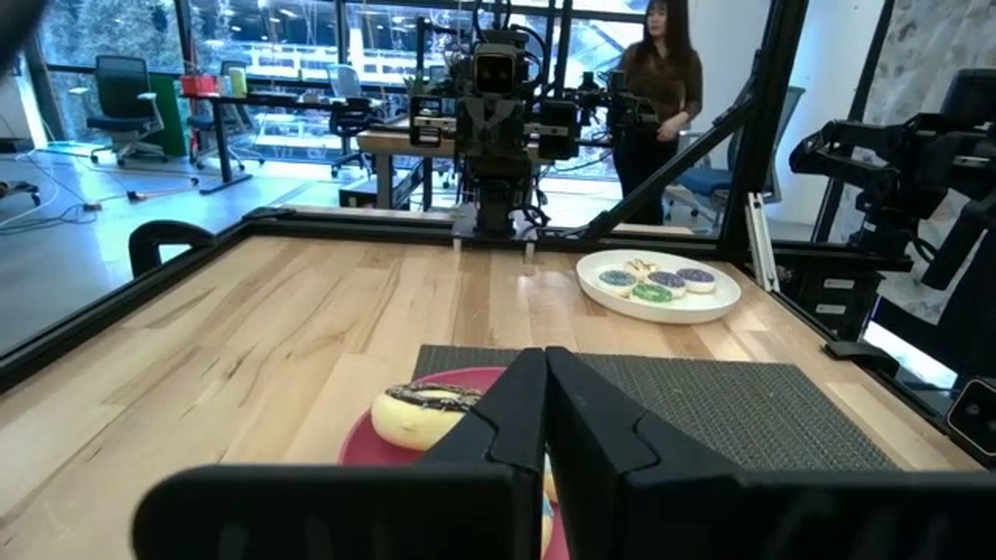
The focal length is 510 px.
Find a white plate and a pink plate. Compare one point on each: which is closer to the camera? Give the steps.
White plate: pixel (696, 308), depth ≈ 57.2 cm
Pink plate: pixel (368, 450), depth ≈ 31.1 cm
Comparison: 31.1 < 57.2
Answer: pink plate
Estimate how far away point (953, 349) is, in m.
2.457
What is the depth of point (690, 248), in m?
0.785
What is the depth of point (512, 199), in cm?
73.3
